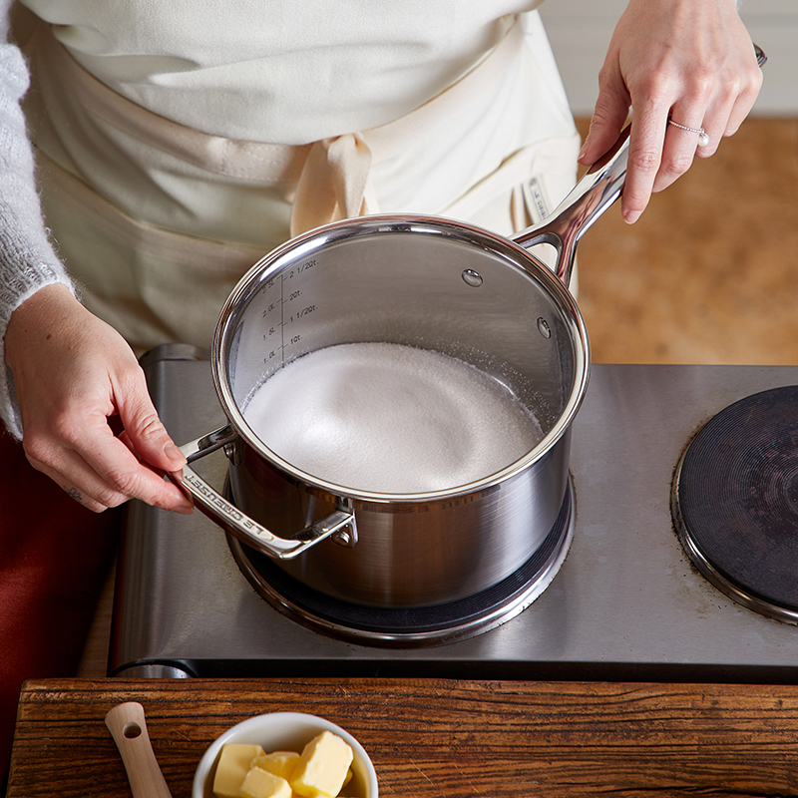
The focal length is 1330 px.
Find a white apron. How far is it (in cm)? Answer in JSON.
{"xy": [261, 196], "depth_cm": 91.4}
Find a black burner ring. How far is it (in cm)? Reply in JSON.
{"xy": [410, 616], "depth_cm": 72.9}
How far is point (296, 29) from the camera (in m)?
0.825
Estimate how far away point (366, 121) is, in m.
0.896
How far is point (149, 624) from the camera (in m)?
0.734
